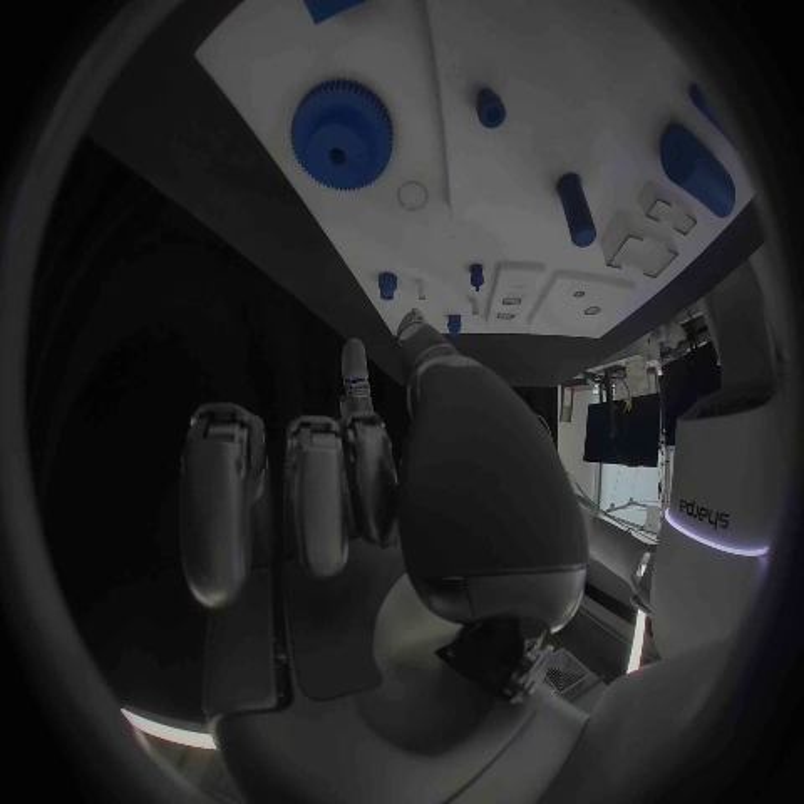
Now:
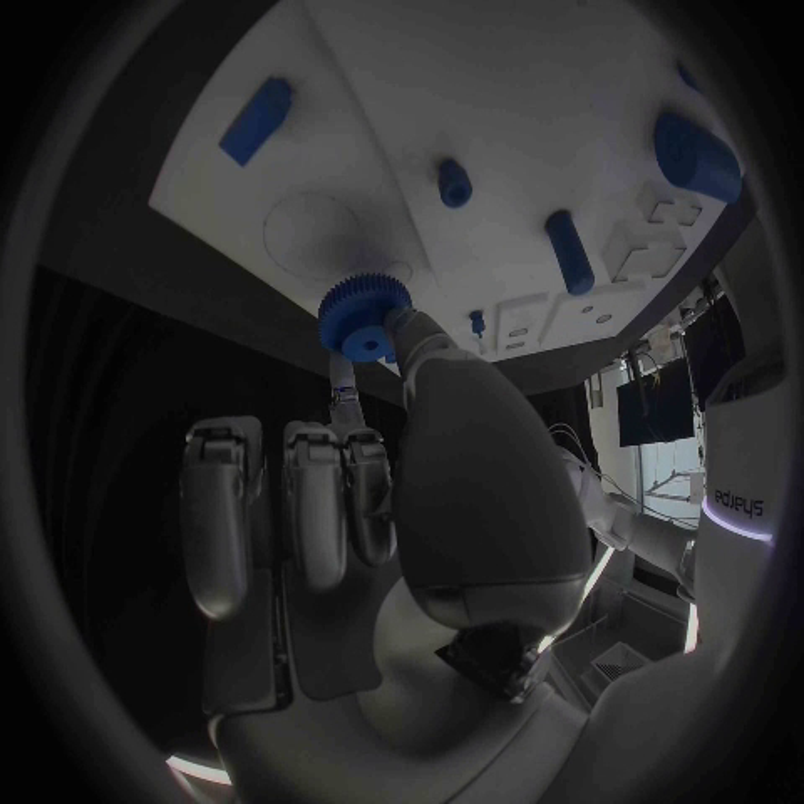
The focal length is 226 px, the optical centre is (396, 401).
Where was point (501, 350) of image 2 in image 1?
[492, 319]
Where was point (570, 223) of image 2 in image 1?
[579, 187]
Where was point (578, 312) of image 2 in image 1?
[570, 295]
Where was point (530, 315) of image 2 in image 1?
[526, 284]
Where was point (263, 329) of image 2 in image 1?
[262, 233]
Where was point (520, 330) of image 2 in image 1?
[513, 299]
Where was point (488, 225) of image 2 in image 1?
[508, 165]
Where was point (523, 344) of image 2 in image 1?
[513, 317]
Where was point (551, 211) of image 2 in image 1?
[565, 172]
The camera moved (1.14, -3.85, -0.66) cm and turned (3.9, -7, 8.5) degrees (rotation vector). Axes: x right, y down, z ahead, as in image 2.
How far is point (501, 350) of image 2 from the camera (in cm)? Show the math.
Match in image 1: (492, 319)
Lens distortion: too large to triangulate
Depth by eye ≈ 29.1 cm
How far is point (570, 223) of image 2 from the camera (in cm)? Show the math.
Match in image 1: (579, 187)
Lens distortion: too large to triangulate
Depth by eye ≈ 8.6 cm
